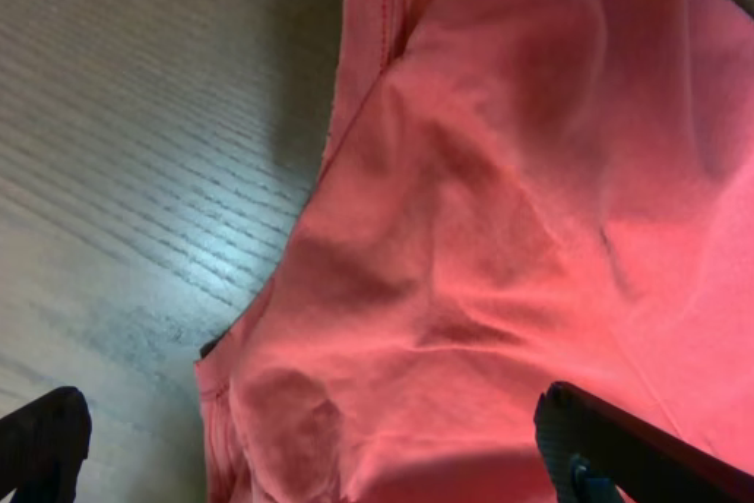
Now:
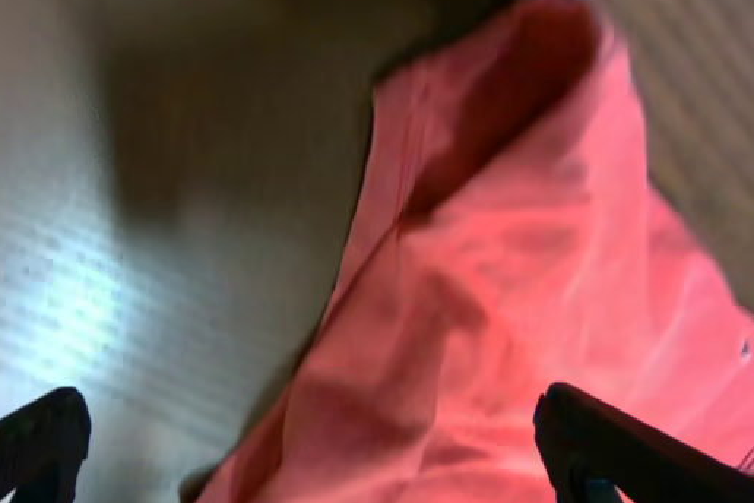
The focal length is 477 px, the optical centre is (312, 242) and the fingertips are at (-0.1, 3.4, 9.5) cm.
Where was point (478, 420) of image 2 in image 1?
[485, 287]
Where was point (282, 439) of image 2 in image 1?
[274, 292]
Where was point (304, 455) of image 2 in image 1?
[286, 304]
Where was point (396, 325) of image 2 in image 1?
[388, 179]
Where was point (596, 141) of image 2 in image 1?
out of view
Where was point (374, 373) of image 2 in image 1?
[366, 231]
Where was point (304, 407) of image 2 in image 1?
[293, 262]
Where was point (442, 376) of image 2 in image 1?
[437, 232]
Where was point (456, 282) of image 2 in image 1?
[453, 128]
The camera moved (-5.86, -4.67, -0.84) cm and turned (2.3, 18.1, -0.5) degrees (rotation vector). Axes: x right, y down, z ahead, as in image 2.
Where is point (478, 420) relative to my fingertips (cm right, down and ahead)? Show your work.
Match in image 1: (485, 287)
Lens distortion: small
With the camera's turn undone = (485, 287) rotated by (-2.3, -18.1, 0.5) degrees = (327, 304)
Parallax in x = 327 - 478 = -151 px
Pixels from centre = 327 - 312 = 15 px
Depth = (focal length * move right - pixels from centre * move ahead) / parallax = (477 * (-5.86) - 15 * (-0.84)) / (-151) = (-2795.22 - (-12.6)) / (-151) = -2782.62 / (-151) = 18.4 cm
Right of the camera = (x - centre x) * depth / focal length = (478 - 312) * 18.4 / 477 = 6.4 cm
Down from the camera = (y - centre y) * depth / focal length = (420 - 242) * 18.4 / 477 = 6.9 cm
Offset = (right, down, depth) - fingertips = (6.4, 6.9, 18.4) - (-0.1, 3.4, 9.5) = (6.5, 3.5, 8.9) cm
Between the fingers? no
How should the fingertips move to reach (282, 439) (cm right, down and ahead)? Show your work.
Match in image 1: (274, 292)
Lens distortion: small
With the camera's turn undone = (274, 292) rotated by (-2.3, -18.1, 0.5) degrees = (112, 315)
Parallax in x = 112 - 282 = -170 px
Pixels from centre = 112 - 312 = -200 px
Depth = (focal length * move right - pixels from centre * move ahead) / parallax = (477 * (-5.86) - (-200) * (-0.84)) / (-170) = (-2795.22 - 168) / (-170) = -2963.22 / (-170) = 17.4 cm
Right of the camera = (x - centre x) * depth / focal length = (282 - 312) * 17.4 / 477 = -1.1 cm
Down from the camera = (y - centre y) * depth / focal length = (439 - 242) * 17.4 / 477 = 7.2 cm
Offset = (right, down, depth) - fingertips = (-1.1, 7.2, 17.4) - (-0.1, 3.4, 9.5) = (-1.0, 3.8, 7.9) cm
Between the fingers? no
